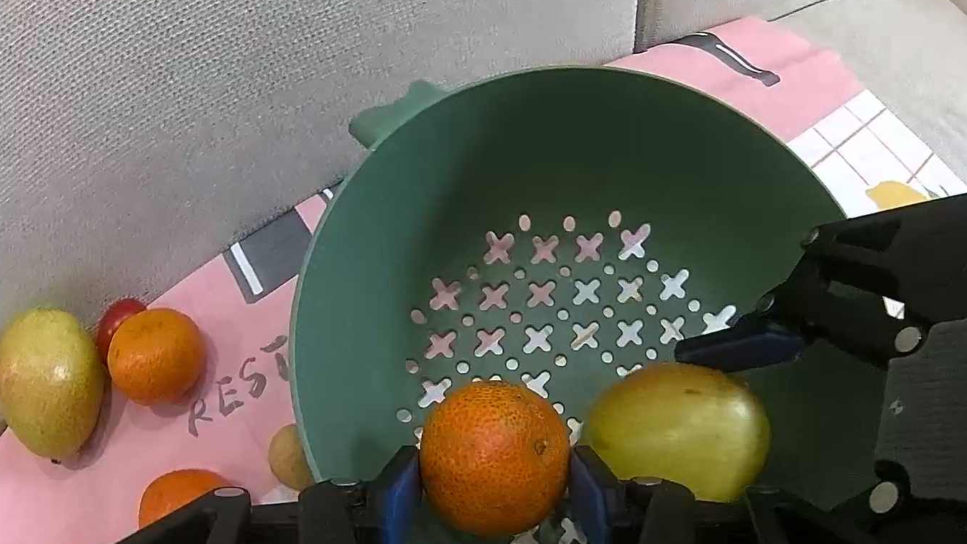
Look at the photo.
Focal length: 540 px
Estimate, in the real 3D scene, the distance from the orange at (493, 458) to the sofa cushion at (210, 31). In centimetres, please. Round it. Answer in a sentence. The distance of the orange at (493, 458) from the sofa cushion at (210, 31) is about 19 cm.
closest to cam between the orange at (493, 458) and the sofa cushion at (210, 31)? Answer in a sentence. Measured from the camera, the closer of the orange at (493, 458) and the sofa cushion at (210, 31) is the orange.
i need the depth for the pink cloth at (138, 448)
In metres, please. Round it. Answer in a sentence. The pink cloth at (138, 448) has a depth from the camera of 0.18 m.
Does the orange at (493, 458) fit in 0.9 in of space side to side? nope
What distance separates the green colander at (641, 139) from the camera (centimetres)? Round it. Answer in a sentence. Relative to the camera, the green colander at (641, 139) sits at a depth of 19 cm.
